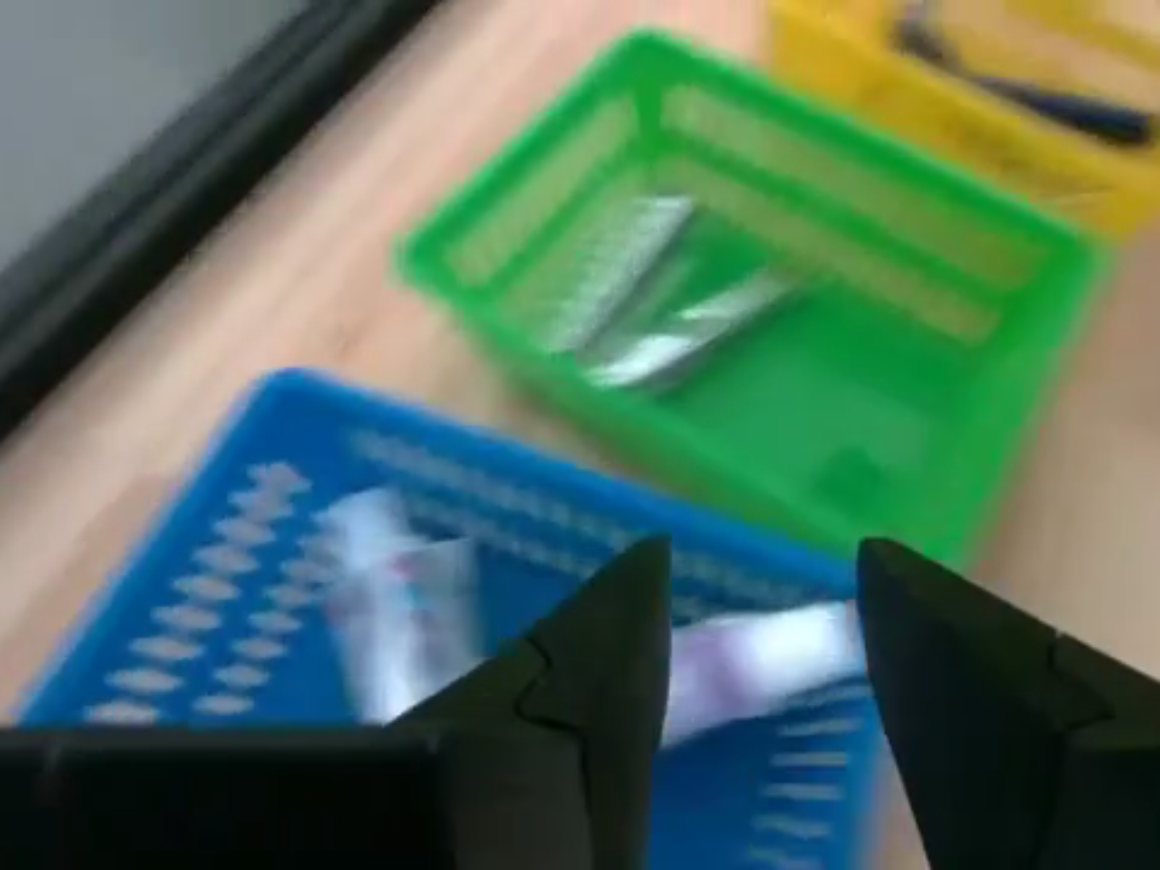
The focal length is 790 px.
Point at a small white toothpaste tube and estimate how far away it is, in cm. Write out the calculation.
Location: (404, 590)
Endpoints: (326, 608), (474, 600)
Size in the image = sqrt((474 - 326)**2 + (608 - 600)**2) = 148 px
Actual size ~ 3.9 cm
Distance = focal length * actual size / size in the image = 790 * 3.9 / 148 = 20.8 cm
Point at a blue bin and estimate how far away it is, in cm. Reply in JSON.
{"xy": [199, 651], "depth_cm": 16.8}
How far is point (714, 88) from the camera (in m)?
0.233
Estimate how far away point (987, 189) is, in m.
0.210
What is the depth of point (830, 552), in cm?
16.6
